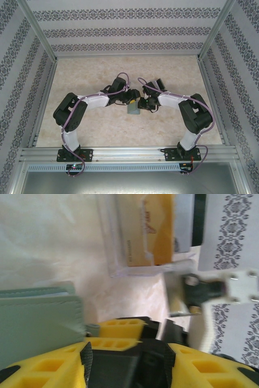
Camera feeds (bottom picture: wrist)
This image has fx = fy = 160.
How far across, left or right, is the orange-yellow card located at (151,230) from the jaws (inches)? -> 1.0 inches right
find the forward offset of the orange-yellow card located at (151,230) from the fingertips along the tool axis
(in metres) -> 0.111 metres
